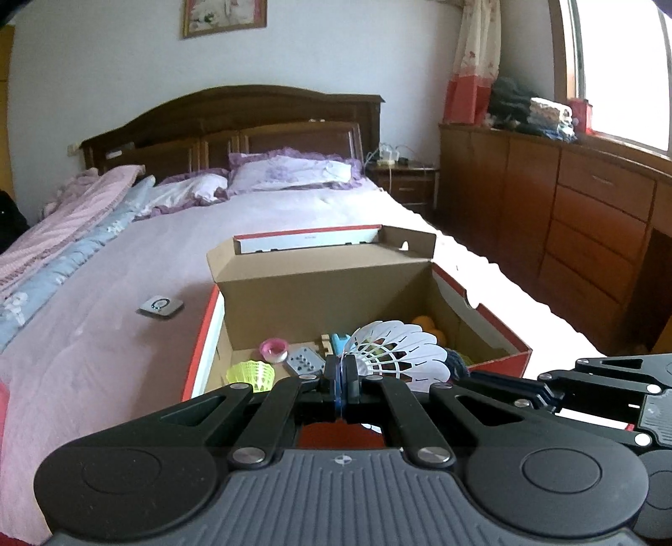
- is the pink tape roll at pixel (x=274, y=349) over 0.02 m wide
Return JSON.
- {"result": true}
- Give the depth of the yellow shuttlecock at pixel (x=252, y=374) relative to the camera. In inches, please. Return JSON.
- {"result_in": 14.1}
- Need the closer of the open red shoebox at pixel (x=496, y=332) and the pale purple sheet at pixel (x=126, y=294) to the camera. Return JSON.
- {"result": "open red shoebox"}
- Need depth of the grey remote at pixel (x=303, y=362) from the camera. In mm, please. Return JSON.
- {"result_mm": 432}
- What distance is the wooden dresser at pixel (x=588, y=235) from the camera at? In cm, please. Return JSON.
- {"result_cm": 101.9}
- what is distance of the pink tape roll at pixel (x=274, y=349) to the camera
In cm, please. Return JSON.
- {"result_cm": 47.1}
